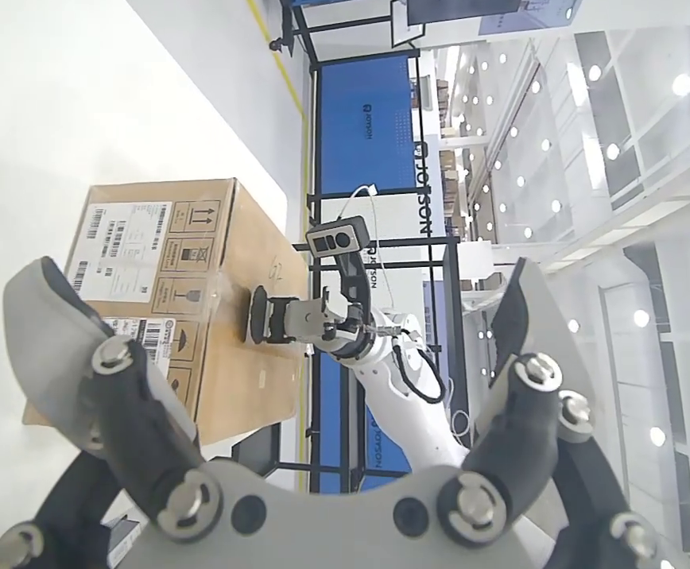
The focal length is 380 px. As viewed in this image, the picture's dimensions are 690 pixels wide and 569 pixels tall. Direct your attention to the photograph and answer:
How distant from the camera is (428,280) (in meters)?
3.452

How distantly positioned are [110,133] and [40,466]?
0.338 metres

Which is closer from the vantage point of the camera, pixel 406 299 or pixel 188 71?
pixel 188 71

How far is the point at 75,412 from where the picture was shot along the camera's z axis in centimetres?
8.0

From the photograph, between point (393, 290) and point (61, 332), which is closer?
point (61, 332)

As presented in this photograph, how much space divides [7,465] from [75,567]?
0.336 meters

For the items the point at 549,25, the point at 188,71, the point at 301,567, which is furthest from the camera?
the point at 549,25

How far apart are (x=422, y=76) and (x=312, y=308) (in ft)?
13.651

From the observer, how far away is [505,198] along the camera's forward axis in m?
5.846

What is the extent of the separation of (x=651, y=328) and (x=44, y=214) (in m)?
5.906

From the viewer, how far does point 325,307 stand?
0.380 m

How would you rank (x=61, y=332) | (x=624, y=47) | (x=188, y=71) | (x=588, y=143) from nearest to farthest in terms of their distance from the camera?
(x=61, y=332) < (x=188, y=71) < (x=624, y=47) < (x=588, y=143)

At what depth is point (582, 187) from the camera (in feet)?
16.177

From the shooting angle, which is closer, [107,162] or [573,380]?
[573,380]

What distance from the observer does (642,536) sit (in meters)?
0.068

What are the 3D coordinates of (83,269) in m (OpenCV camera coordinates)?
(-0.250, -0.013, 0.350)

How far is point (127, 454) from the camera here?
7.1 centimetres

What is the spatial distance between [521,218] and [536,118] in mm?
1483

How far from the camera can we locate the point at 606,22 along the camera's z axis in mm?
3207

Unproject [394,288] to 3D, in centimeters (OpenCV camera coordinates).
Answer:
(43.8, 2.9, 341.6)

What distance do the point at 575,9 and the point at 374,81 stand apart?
1.878 metres

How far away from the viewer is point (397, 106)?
3608 mm

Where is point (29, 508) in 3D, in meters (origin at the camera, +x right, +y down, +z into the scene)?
(-0.274, 0.196, 0.321)
